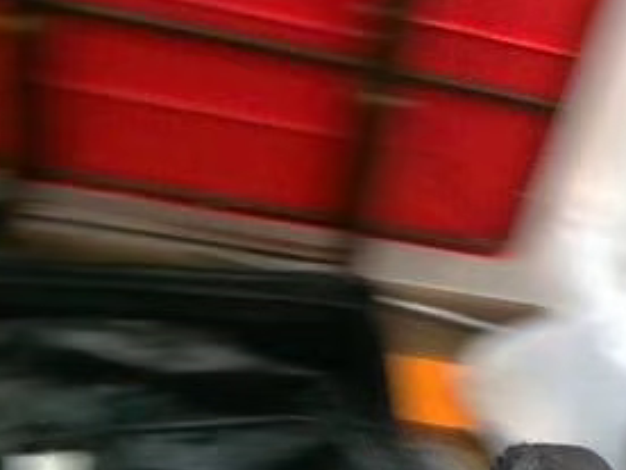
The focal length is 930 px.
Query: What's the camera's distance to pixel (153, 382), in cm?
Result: around 88.4 centimeters
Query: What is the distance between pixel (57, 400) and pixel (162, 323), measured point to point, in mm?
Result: around 124 millimeters
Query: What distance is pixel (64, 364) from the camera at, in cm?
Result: around 89.2 centimeters
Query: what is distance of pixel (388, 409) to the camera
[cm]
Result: around 88.0 centimeters
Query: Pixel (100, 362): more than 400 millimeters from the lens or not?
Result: yep
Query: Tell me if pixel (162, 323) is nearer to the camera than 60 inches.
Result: yep
